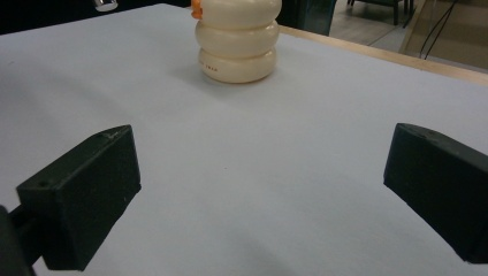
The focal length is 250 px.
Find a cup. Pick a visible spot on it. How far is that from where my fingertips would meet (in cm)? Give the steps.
Where the fingertips would meet: pixel (263, 152), depth: about 11.2 cm
Cup: pixel (238, 39), depth: about 27.1 cm
Forward = object depth - fingertip depth = 27.1 - 11.2 = 15.9 cm
Right of the fingertips: about -1.4 cm
Down from the fingertips: about -11.3 cm
Total distance = sqrt(forward^2 + right^2 + down^2) = sqrt(15.9^2 + (-1.4)^2 + (-11.3)^2) = 19.6 cm
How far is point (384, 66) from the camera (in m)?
0.351
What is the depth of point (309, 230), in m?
0.160
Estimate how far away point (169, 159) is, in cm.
21.2
